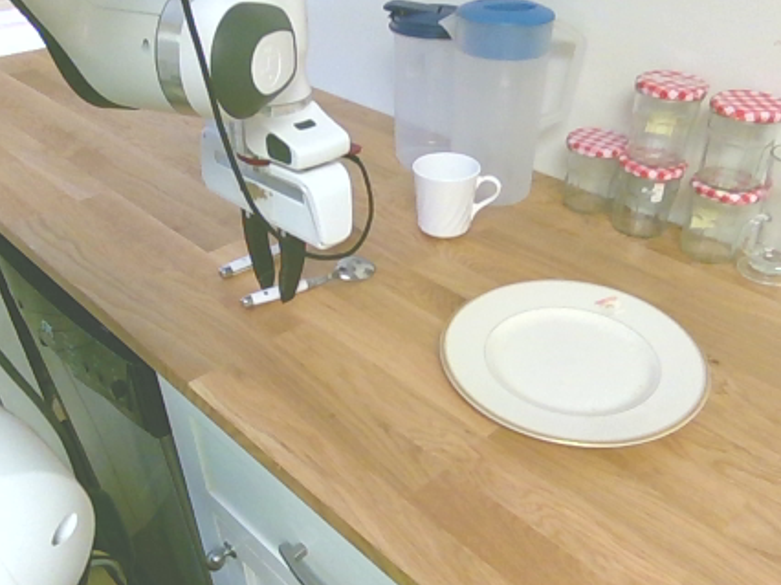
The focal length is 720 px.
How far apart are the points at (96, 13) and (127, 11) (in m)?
0.024
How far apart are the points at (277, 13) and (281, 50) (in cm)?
2.6
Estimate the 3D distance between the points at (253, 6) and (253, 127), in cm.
11.9
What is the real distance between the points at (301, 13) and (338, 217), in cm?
17.4
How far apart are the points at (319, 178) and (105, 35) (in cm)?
20.0
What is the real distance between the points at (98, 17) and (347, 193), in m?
0.242
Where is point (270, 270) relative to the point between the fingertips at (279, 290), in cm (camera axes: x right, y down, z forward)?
-1.2, -2.3, 0.7
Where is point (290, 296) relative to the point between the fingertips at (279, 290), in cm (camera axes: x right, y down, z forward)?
1.7, 0.9, -3.0
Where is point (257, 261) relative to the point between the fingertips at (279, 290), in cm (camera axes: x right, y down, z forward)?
-2.2, -3.1, -1.3
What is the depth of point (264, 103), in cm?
57.1
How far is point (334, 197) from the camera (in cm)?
66.3
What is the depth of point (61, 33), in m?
0.531
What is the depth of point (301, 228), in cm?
69.1
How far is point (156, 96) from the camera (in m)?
0.559
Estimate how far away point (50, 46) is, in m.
0.545
